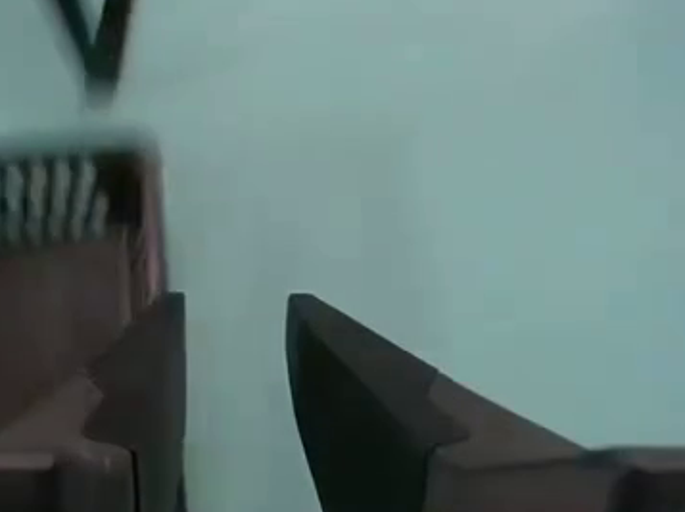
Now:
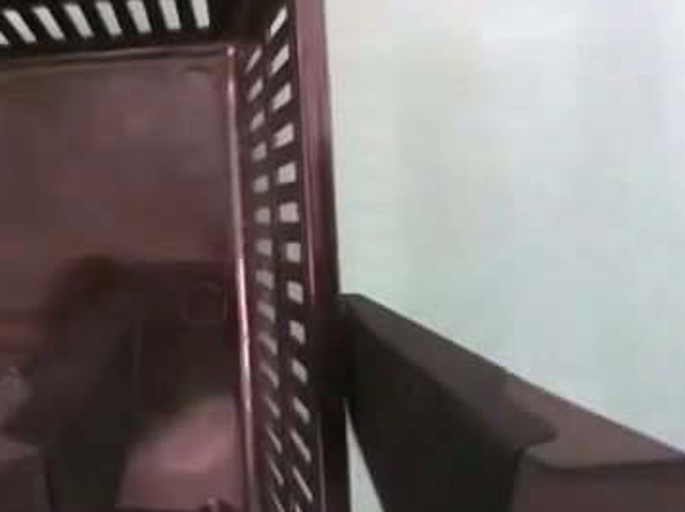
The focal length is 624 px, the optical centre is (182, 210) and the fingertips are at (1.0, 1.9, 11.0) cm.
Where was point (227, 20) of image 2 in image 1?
[118, 225]
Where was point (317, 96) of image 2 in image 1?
[159, 274]
